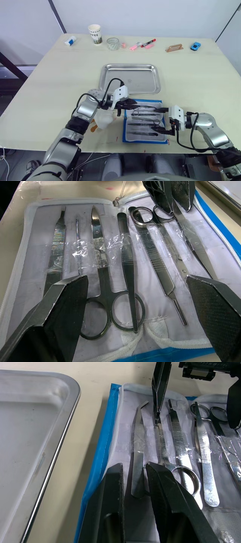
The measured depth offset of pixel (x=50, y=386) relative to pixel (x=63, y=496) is 7 cm.
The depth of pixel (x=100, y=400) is 18 cm.
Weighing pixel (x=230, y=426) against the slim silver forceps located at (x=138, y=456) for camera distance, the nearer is the slim silver forceps located at (x=138, y=456).
